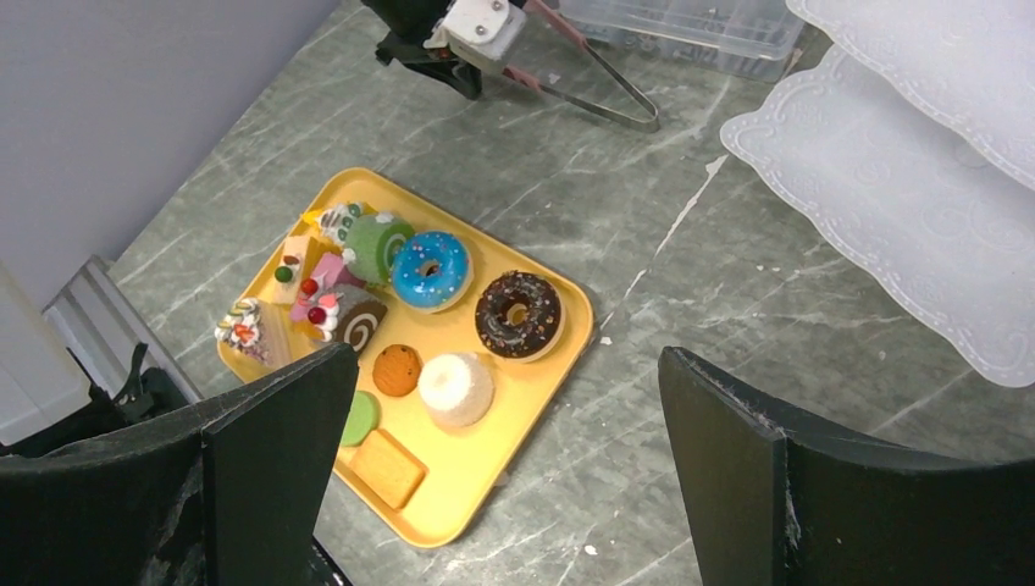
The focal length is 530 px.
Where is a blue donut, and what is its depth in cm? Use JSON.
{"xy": [432, 259], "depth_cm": 43.3}
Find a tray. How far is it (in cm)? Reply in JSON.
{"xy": [465, 457], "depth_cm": 39.1}
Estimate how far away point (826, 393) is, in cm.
33.8
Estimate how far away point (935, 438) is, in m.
0.313
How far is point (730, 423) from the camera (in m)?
0.097
